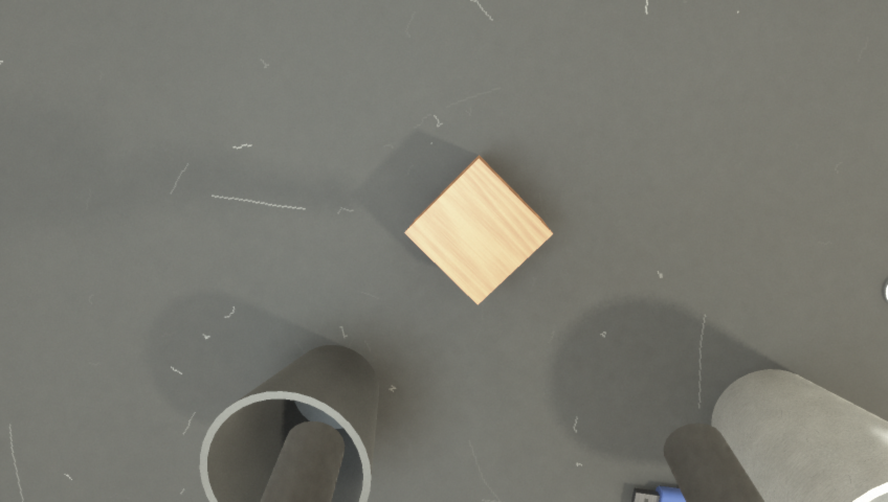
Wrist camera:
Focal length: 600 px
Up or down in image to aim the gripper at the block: up
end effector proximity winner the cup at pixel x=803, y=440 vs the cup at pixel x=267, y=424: cup at pixel x=803, y=440
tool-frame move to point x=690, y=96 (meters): 0.094 right; 0.058 up; 0.168 forward
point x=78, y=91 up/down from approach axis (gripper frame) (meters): 0.059 up
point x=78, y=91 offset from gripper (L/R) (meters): 0.192 left
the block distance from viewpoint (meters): 0.243
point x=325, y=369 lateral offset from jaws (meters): 0.067 left
